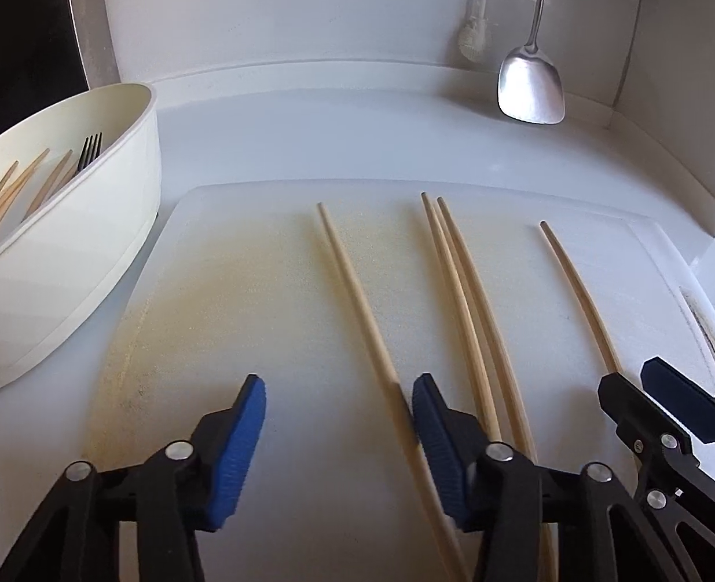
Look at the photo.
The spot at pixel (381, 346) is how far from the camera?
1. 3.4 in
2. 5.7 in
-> 2
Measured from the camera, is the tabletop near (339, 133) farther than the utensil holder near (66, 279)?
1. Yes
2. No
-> 1
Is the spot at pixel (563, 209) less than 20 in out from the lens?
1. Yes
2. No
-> 1
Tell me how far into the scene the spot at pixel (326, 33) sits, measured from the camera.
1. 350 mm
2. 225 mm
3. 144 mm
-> 1
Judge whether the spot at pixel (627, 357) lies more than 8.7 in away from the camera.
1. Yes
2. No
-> 2
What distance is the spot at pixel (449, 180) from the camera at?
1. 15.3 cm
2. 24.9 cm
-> 2
